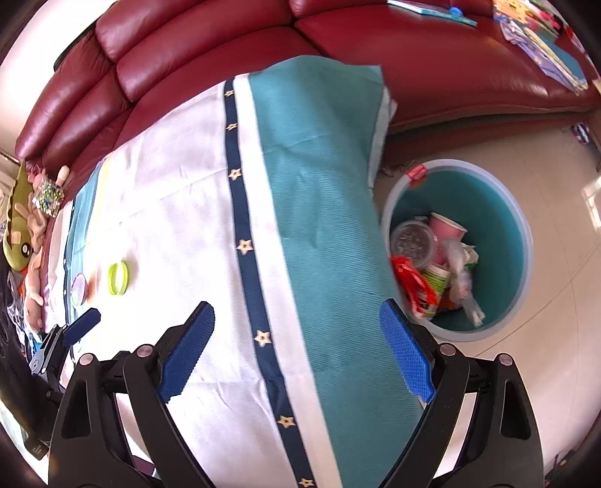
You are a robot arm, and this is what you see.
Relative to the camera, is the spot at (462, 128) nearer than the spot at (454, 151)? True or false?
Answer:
True.
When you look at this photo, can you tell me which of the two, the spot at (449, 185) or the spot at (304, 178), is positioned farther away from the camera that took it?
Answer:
The spot at (449, 185).
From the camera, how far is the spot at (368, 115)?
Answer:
About 35.4 cm.
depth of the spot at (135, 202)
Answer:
About 30.2 cm.
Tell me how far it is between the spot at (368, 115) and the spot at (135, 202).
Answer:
About 42.4 cm.
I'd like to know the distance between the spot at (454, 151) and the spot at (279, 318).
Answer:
About 85.3 cm.
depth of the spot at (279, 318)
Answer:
About 19.8 cm.
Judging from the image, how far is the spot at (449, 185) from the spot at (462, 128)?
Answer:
About 33.8 cm.
